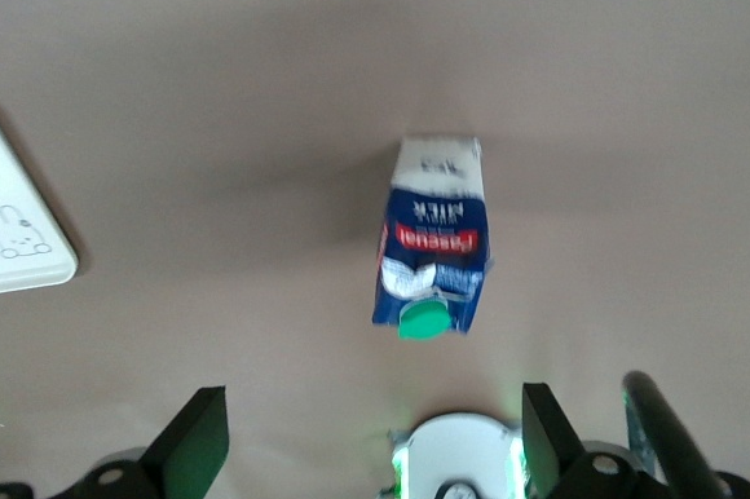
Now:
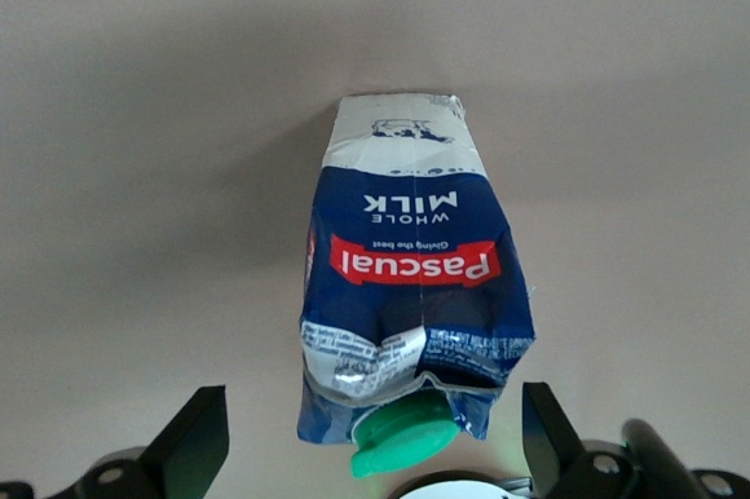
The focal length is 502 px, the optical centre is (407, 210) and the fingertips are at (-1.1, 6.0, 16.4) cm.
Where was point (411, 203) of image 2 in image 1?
[438, 208]
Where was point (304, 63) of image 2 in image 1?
[382, 115]
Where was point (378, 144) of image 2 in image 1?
[424, 172]
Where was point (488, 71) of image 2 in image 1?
[499, 125]
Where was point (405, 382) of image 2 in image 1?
[425, 290]
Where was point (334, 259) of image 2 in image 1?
[397, 233]
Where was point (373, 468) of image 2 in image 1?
[409, 334]
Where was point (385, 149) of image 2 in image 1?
[428, 175]
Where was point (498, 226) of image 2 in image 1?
[482, 225]
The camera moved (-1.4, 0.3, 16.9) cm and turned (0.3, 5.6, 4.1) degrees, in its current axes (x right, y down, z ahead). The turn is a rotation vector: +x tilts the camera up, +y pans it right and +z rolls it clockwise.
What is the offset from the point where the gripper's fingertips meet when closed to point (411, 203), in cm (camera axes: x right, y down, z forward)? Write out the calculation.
Match in image 1: (438, 208)
Lens distortion: small
Without the rotation = (438, 208) rotated by (-0.3, -5.6, -4.1) degrees = (389, 210)
Parallax in x = 389 − 411 = -22 px
Pixels from centre = 389 − 407 = -18 px
Depth = (focal length × move right − pixels from centre × move ahead) ÷ parallax = (502 × (-1.4) − (-18) × 16.9) ÷ (-22) = (-702.8 − (-304.2)) ÷ (-22) = -398.6 ÷ (-22) = 18.1 cm
Right of the camera = (x − centre x) × depth ÷ focal length = (411 − 407) × 18.1 ÷ 502 = 0.1 cm
Down from the camera = (y − centre y) × depth ÷ focal length = (203 − 210) × 18.1 ÷ 502 = -0.3 cm
Offset = (right, down, depth) − fingertips = (0.1, -0.3, 18.1) − (-1.1, 6.0, 16.4) = (1.2, -6.3, 1.7) cm
Is that point where the fingertips would close? no
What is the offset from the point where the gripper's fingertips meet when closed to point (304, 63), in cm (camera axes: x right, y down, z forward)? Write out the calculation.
Match in image 1: (382, 115)
Lens distortion: small
Without the rotation = (382, 115) rotated by (-0.3, -5.6, -4.1) degrees = (326, 121)
Parallax in y = 121 − 63 = 58 px
Pixels from centre = 121 − 210 = -89 px
Depth = (focal length × move down − pixels from centre × move ahead) ÷ parallax = (502 × 0.3 − (-89) × 16.9) ÷ 58 = (150.6 − (-1504.1)) ÷ 58 = 1654.7 ÷ 58 = 28.5 cm
Right of the camera = (x − centre x) × depth ÷ focal length = (304 − 407) × 28.5 ÷ 502 = -5.8 cm
Down from the camera = (y − centre y) × depth ÷ focal length = (63 − 210) × 28.5 ÷ 502 = -8.3 cm
Offset = (right, down, depth) − fingertips = (-5.8, -8.3, 28.5) − (-1.1, 6.0, 16.4) = (-4.7, -14.3, 12.1) cm
Is that point where the fingertips would close? no
